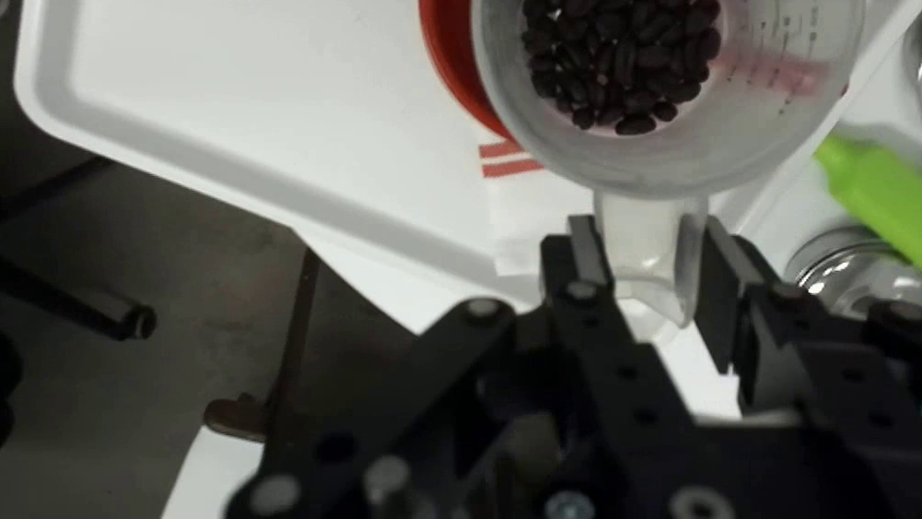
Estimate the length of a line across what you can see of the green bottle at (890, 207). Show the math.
Real size ≈ 3.9 cm
Edges: (872, 230), (917, 174)
Apparent size = sqrt((917 - 872)^2 + (230 - 174)^2) = 72 px
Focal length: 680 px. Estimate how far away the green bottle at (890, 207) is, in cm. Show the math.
Distance = focal length * real size / apparent size = 680 * 3.9 / 72 = 36.8 cm
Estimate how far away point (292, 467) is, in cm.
8.7
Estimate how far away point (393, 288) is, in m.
0.50
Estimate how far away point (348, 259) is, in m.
0.49
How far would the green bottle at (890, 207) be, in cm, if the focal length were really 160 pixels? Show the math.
Distance = focal length * real size / apparent size = 160 * 3.9 / 72 = 8.7 cm
